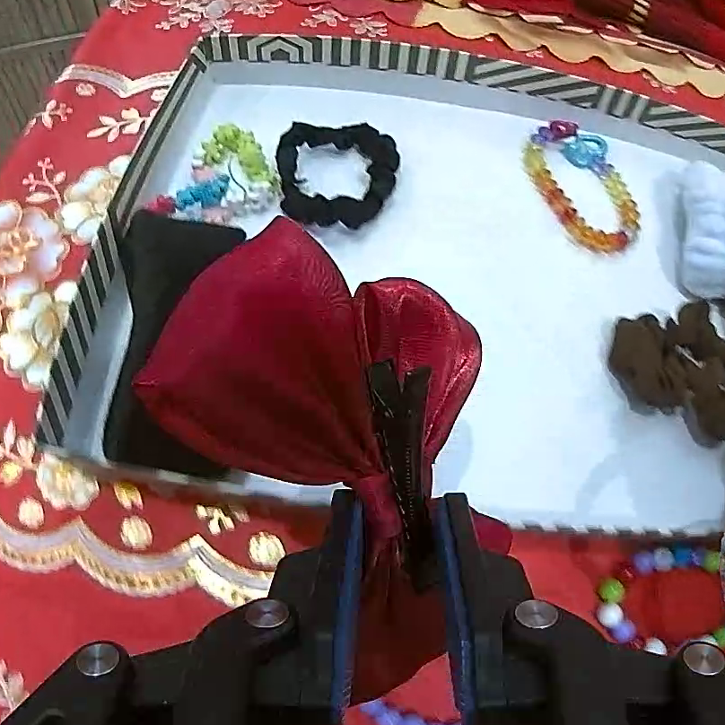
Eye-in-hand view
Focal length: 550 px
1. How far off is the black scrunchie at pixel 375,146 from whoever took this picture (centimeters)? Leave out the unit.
25
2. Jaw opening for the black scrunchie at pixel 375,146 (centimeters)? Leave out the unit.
5
